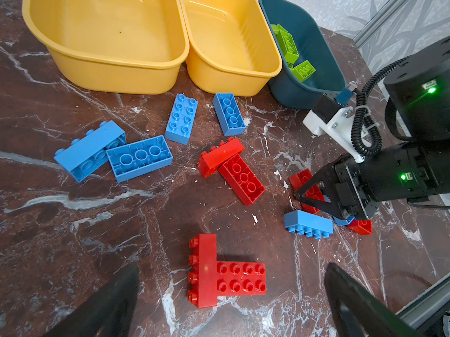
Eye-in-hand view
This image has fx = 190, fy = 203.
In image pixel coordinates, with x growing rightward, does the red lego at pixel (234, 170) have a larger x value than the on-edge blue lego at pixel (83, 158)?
yes
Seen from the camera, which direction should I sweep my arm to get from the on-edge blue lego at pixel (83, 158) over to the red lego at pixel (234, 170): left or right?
right
